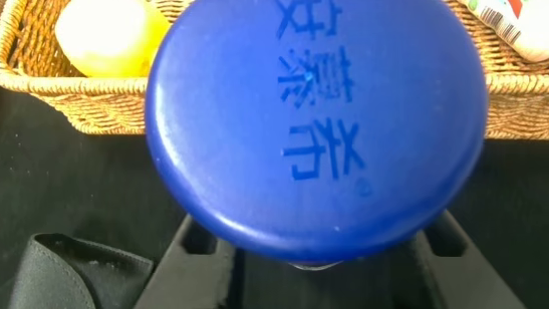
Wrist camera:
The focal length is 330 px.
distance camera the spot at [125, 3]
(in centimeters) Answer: about 21.1 cm
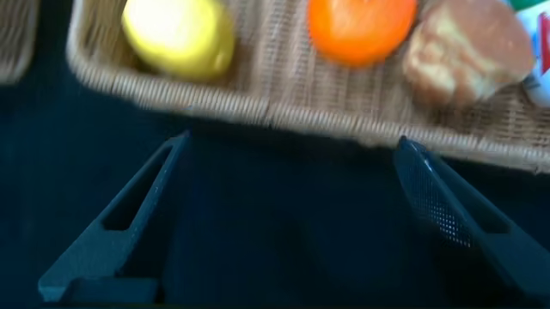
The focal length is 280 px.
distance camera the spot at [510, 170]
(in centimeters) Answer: about 22.8 cm
